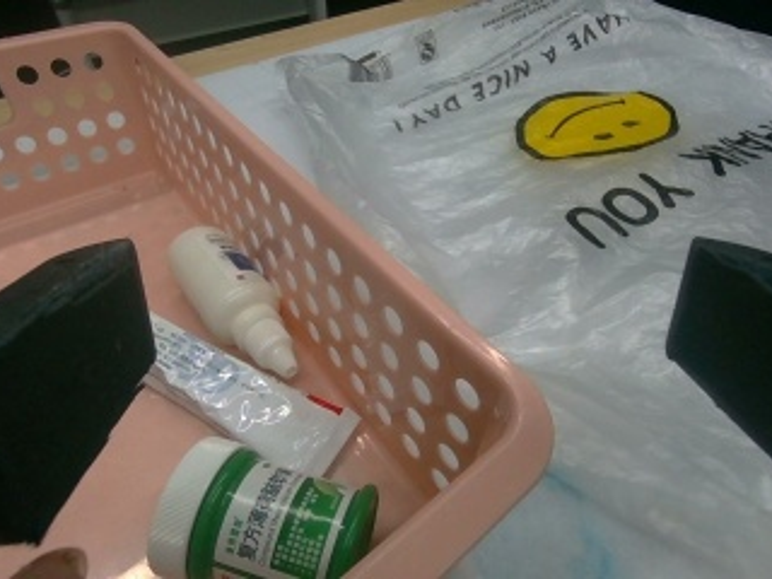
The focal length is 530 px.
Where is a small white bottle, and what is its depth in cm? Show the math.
Pixel: (227, 290)
Edges: (208, 330), (264, 279)
Size in pixels = sqrt((264 - 208)^2 + (330 - 279)^2) = 76 px
True size ≈ 3.0 cm
Distance from the camera = focal length * true size / size in pixels = 530 * 3.0 / 76 = 20.9 cm
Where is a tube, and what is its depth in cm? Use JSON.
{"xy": [235, 392], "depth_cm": 19.3}
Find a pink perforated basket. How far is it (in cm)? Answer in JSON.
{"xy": [452, 363], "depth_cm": 13.1}
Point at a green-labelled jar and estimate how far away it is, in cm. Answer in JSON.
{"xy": [259, 517], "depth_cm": 13.8}
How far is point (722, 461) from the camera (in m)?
0.192
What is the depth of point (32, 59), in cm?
24.5
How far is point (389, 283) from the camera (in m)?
0.142
